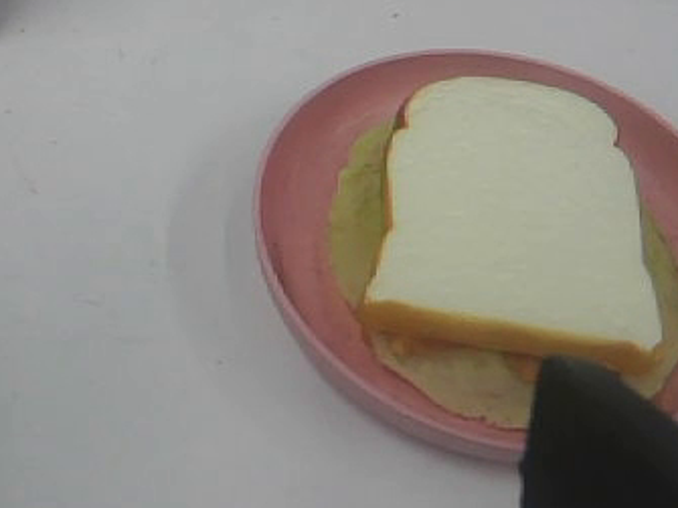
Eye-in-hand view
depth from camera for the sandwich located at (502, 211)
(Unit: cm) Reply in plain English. The camera sees the sandwich located at (502, 211) at a depth of 40.6 cm.
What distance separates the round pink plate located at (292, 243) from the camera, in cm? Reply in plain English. From the viewpoint of this photo, the round pink plate located at (292, 243) is 43.5 cm away.
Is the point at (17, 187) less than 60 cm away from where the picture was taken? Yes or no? Yes
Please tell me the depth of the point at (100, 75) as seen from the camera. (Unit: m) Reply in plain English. The point at (100, 75) appears at a camera distance of 0.504 m.
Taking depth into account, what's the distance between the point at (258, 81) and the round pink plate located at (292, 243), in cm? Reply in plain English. A string stretched from the point at (258, 81) to the round pink plate located at (292, 243) would measure 11.6 cm.
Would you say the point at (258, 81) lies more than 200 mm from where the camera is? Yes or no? Yes
